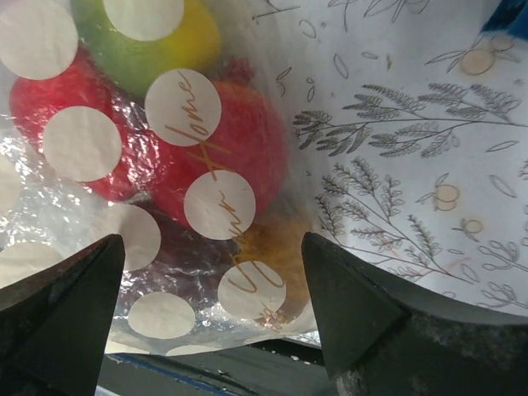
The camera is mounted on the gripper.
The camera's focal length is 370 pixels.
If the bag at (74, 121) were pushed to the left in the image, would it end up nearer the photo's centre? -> No
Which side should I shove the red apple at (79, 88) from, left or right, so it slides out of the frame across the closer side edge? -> Right
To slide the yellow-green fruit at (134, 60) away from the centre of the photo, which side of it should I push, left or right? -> Right
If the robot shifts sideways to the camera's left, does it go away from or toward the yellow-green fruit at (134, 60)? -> Toward
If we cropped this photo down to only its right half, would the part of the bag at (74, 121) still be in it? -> No
